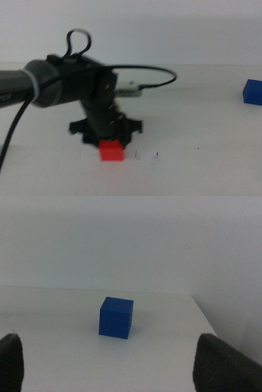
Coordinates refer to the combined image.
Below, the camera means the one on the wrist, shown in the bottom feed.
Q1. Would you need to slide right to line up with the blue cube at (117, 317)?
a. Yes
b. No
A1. a

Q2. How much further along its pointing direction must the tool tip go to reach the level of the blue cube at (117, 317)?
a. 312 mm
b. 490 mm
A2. a

